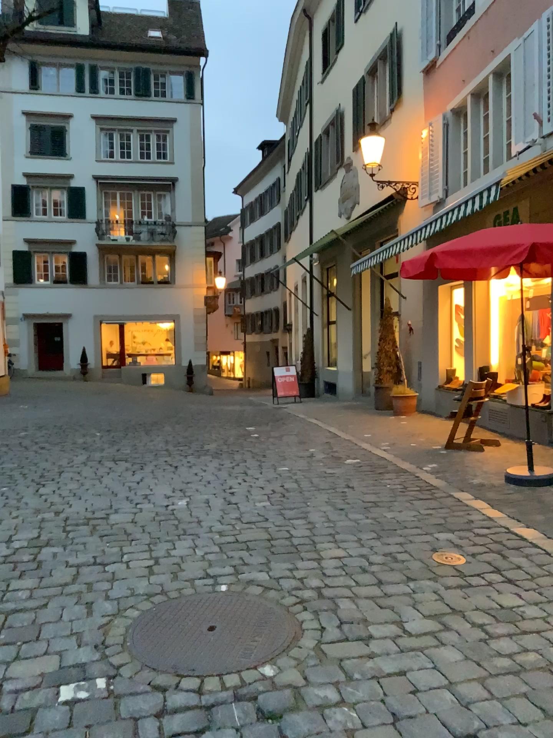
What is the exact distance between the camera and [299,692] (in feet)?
7.29

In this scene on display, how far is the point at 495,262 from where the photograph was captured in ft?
15.4

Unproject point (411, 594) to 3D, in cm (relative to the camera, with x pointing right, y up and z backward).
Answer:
(68, -116, -304)

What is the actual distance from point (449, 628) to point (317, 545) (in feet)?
3.77

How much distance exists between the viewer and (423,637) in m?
2.62

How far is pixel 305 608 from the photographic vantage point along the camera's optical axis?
113 inches

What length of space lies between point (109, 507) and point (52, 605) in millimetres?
1600

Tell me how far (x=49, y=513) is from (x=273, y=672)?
257 cm

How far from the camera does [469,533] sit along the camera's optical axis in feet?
12.9

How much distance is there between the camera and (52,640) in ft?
8.52

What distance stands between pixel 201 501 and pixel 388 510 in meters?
1.41

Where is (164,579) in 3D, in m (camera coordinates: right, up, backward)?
(-0.58, -1.14, -3.20)

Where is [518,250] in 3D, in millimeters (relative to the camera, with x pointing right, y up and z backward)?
(1780, 805, -4484)

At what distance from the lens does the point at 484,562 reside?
3461mm

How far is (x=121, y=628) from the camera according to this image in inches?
106

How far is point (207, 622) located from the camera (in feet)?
8.92
